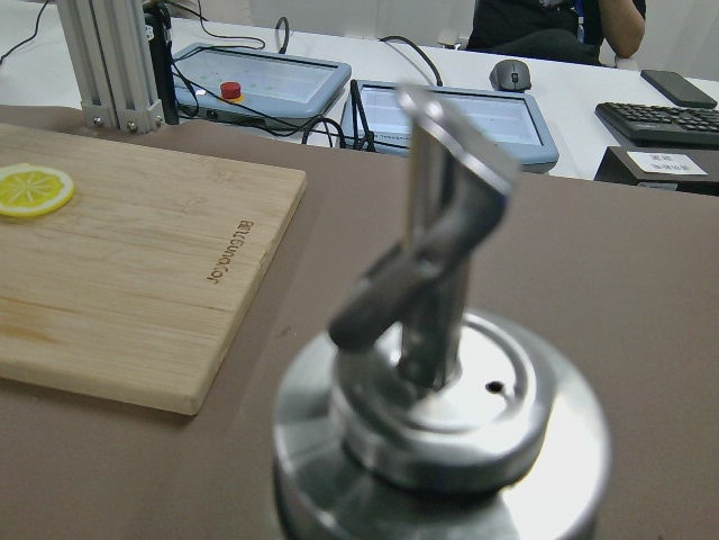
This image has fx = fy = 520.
Prompt: How far is the metal pourer cap located at (437, 428) from me, looking through this camera (inches)?
Response: Roughly 6.3 inches from the viewpoint.

Prompt: The point at (693, 219) is it farther from camera than the point at (309, 339)?
Response: yes

